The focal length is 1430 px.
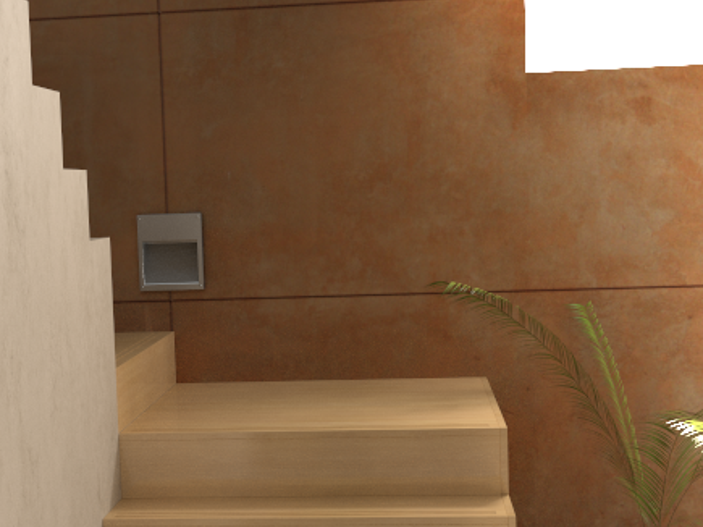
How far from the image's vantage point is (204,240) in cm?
485

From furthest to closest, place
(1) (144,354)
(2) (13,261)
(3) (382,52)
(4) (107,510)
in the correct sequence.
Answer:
(3) (382,52) > (1) (144,354) > (4) (107,510) > (2) (13,261)

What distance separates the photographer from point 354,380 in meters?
4.84

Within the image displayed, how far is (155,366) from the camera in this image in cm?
450

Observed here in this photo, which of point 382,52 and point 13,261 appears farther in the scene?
point 382,52

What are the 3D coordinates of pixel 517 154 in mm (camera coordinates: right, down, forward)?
(542, -357, 4796)

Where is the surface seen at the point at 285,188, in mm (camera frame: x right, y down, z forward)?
(-224, -252, 4828)

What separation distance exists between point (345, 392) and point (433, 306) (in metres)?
0.47

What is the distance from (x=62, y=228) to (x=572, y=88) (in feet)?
6.81

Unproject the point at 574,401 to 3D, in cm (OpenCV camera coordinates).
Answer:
(70, 44, 459)

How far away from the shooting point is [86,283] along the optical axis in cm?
355

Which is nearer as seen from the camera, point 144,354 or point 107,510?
point 107,510

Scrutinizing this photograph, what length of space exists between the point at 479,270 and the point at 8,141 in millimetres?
2255

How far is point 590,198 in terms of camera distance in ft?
15.7

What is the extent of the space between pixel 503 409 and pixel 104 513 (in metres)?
1.65

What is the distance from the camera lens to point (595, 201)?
15.7ft

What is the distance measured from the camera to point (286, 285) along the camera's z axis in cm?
485

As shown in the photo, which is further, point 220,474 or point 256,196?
point 256,196

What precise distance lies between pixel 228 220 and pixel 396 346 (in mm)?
708

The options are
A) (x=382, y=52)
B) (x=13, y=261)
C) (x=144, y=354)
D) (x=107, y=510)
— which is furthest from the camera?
(x=382, y=52)

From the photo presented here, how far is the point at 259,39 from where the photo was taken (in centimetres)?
480

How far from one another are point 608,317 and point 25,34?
2443mm

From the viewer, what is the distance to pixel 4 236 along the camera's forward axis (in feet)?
9.26
